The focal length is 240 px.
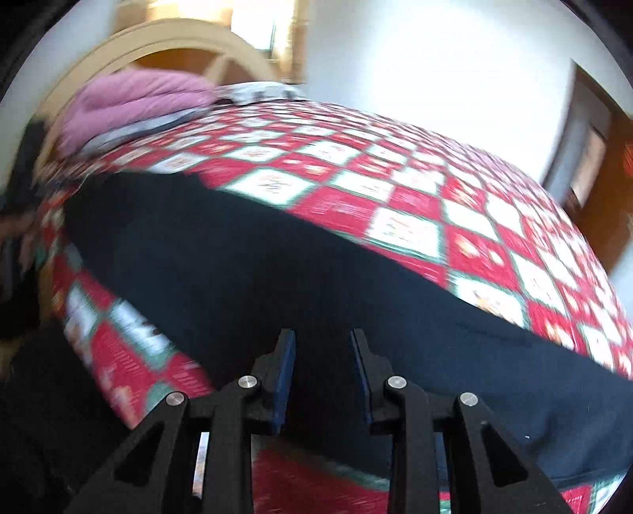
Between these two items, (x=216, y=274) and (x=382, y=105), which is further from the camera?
(x=382, y=105)

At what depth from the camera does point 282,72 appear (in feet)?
4.425

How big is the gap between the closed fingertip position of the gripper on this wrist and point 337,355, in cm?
2.2

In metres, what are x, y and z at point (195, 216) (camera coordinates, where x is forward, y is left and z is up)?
(0.211, 0.119, 0.055)

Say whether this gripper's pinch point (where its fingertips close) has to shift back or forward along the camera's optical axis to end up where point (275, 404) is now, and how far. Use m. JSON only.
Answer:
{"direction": "back", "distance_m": 0.060}

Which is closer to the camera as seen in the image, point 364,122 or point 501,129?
point 364,122

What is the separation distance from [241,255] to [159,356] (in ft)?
0.334

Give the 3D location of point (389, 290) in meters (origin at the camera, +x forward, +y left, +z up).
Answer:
(0.172, -0.052, -0.013)

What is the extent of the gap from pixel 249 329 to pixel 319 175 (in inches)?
10.09

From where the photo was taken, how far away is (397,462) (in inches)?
1.77

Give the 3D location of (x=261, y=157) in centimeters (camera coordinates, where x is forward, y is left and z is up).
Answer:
(35.4, 9.1, 18.5)

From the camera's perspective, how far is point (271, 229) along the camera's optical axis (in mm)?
204

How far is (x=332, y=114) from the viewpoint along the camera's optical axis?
2.795 ft

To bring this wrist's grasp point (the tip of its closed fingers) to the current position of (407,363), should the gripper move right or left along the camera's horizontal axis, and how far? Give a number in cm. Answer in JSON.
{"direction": "right", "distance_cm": 5.5}

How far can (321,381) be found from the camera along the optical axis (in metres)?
0.133

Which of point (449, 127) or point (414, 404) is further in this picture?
point (449, 127)

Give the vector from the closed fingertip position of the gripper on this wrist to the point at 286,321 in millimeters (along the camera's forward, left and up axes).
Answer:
(28, 22, 4)

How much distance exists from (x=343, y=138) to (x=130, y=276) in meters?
0.534

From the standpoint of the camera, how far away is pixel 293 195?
0.277 meters

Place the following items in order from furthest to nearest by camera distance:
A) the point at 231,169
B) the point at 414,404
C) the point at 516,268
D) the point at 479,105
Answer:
the point at 479,105, the point at 231,169, the point at 516,268, the point at 414,404

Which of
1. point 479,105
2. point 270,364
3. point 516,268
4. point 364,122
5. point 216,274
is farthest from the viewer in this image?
point 479,105

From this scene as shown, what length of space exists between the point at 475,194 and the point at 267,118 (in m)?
0.615

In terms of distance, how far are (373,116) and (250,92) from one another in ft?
2.008

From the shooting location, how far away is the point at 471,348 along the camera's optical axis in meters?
0.140

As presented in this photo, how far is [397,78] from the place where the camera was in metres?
1.587

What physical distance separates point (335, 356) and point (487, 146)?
2.477 meters

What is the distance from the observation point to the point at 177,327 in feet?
0.496
